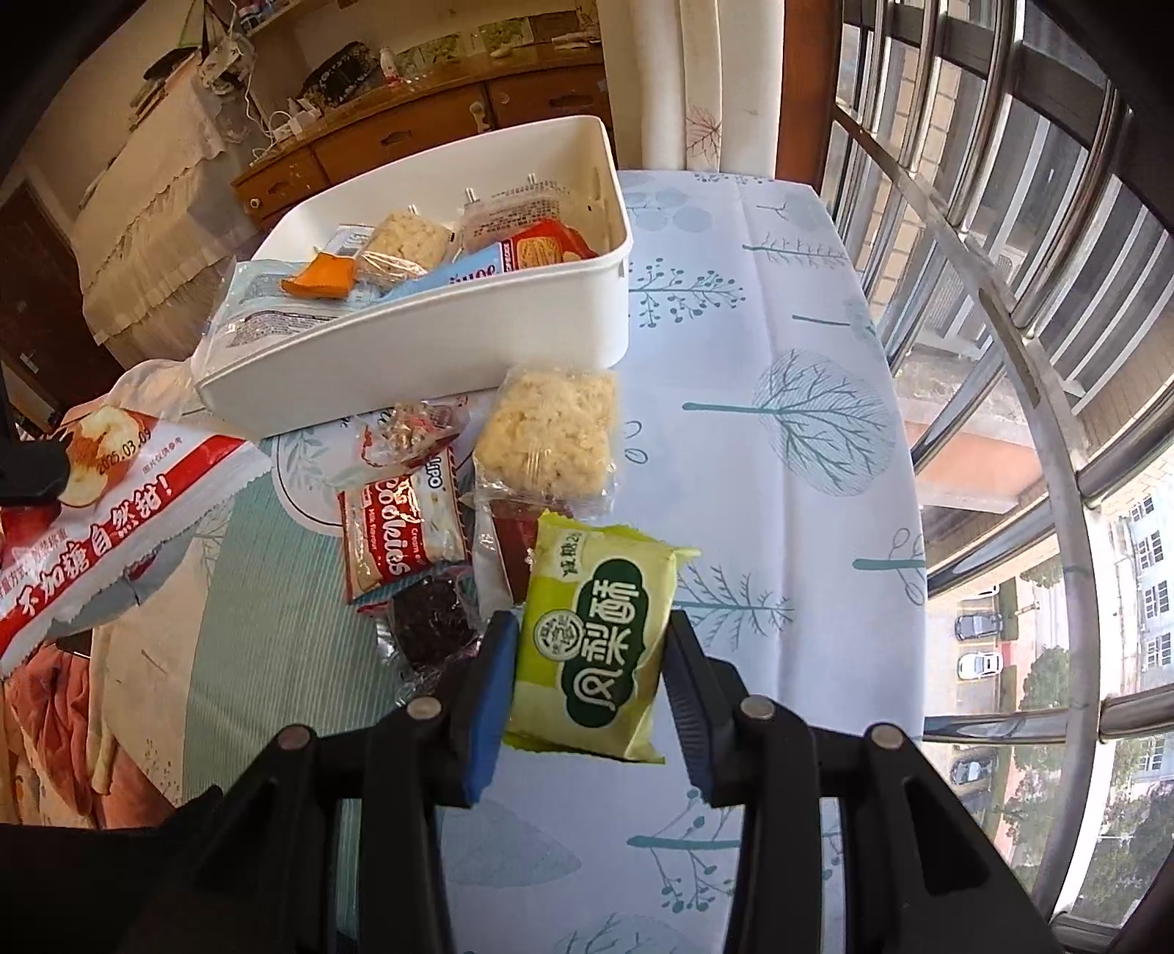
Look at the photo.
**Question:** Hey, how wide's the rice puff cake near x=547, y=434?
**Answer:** 6.0 centimetres

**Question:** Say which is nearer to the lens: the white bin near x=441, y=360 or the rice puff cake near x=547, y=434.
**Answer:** the rice puff cake

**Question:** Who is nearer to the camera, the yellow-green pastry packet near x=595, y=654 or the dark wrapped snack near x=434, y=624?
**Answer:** the yellow-green pastry packet

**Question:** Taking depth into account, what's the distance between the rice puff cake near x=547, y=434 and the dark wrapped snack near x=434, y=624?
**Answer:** 10.2 centimetres

